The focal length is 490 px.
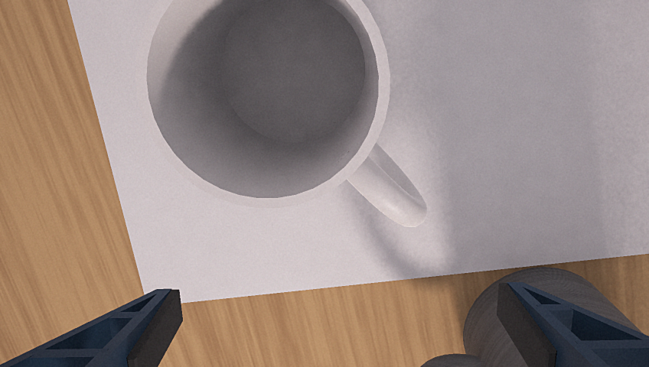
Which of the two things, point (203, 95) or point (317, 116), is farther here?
point (317, 116)

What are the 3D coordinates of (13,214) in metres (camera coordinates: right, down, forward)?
(-0.153, 0.015, 0.240)

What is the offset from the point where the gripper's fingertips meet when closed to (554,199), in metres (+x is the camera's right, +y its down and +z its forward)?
(0.102, -0.028, 0.077)

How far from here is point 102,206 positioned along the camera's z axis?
23.7 centimetres

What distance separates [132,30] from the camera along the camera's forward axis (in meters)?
0.211

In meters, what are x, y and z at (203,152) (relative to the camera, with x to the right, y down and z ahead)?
(-0.038, -0.010, 0.154)

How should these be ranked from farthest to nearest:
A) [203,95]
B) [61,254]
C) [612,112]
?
[61,254] > [612,112] > [203,95]

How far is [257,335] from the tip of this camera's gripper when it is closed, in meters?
0.120

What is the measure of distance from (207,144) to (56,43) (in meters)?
0.110

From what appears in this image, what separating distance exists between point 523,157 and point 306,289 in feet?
0.392

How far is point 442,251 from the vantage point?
23.4 centimetres

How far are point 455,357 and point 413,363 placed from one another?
1.53 inches

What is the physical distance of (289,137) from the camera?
21.7cm

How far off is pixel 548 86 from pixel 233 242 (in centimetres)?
16.0

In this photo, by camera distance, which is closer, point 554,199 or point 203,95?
point 203,95

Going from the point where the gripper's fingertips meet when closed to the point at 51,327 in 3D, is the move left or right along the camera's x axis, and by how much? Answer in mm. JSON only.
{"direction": "left", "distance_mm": 147}

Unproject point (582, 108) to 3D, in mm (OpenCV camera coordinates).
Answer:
(112, -33, 213)

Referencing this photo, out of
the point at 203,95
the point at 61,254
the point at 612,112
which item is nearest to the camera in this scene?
the point at 203,95

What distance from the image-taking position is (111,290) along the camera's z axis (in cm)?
24.9

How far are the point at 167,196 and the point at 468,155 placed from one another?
141 mm

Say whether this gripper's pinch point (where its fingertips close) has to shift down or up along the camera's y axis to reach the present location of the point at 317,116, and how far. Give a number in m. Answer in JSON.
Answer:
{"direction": "up", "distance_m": 0.065}

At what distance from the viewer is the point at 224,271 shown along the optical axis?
0.790 ft

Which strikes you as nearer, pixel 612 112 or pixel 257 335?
pixel 612 112

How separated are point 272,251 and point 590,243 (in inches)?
5.94

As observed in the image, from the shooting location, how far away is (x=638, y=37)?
20.4cm

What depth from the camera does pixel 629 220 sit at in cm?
22.6

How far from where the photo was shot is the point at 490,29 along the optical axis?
206 millimetres
